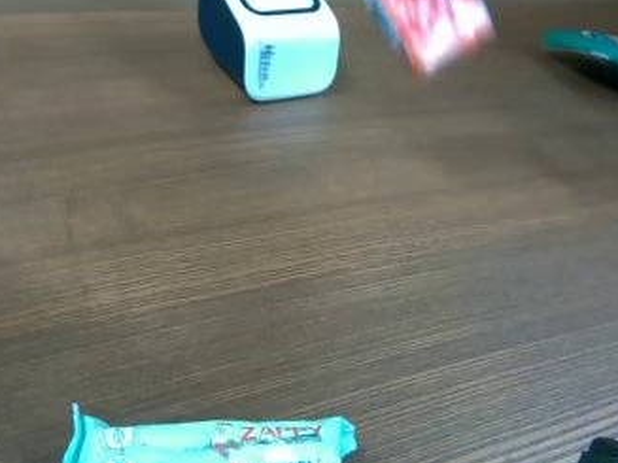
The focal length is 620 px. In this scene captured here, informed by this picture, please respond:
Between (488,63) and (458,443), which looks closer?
(458,443)

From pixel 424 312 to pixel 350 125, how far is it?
0.657ft

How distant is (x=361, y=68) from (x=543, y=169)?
189 millimetres

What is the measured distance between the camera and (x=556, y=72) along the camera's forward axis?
66.2 centimetres

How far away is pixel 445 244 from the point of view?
1.329 ft

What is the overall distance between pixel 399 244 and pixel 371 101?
189 millimetres

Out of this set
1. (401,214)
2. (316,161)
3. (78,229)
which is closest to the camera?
(78,229)

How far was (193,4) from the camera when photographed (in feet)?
2.067

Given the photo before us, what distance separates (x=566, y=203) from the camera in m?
0.471

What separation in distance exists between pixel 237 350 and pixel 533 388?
0.512ft

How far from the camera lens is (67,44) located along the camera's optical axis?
0.524 metres

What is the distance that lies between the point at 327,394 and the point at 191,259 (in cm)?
11.2

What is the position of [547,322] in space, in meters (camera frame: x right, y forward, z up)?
(0.138, 0.366, -0.053)

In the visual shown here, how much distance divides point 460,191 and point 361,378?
0.198 meters

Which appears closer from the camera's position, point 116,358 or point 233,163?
point 116,358

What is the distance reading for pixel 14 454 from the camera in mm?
242

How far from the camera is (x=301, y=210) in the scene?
1.324ft

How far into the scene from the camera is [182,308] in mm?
321

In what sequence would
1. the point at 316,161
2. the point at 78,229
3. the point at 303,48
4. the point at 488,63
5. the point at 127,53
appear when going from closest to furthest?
the point at 78,229
the point at 316,161
the point at 303,48
the point at 127,53
the point at 488,63

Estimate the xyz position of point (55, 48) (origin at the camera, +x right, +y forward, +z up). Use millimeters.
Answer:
(-217, 515, 157)

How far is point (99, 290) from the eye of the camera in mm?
319

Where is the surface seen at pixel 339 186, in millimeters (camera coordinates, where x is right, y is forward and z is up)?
(20, 435, 31)

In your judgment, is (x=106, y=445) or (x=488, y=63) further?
(x=488, y=63)
